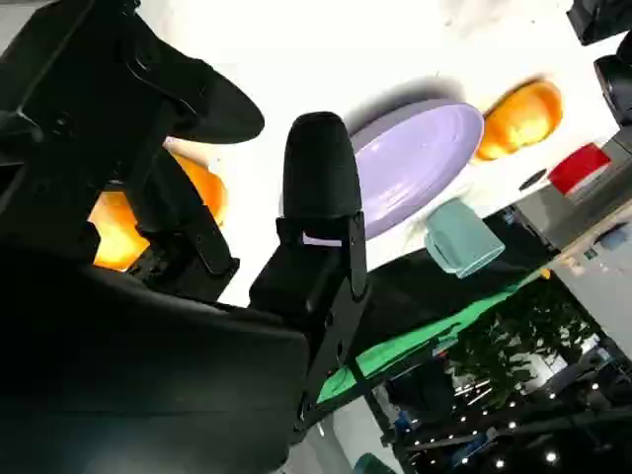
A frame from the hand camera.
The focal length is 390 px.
Point to the plate.
=> 420,153
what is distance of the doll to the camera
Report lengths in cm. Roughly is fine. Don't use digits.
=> Not in view.
